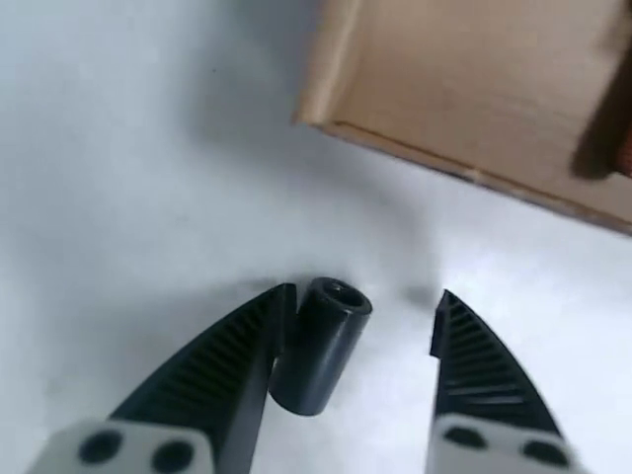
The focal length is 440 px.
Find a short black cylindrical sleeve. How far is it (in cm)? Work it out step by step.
Pixel: (321, 346)
Edges: (286, 409), (347, 284)
Apparent size = sqrt((347 - 286)^2 + (409 - 284)^2) = 139 px
True size: about 4.0 cm
Depth = focal length * true size / apparent size = 440 * 4.0 / 139 = 12.7 cm
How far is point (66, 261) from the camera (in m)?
0.124
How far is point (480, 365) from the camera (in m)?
0.095
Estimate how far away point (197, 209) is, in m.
0.118
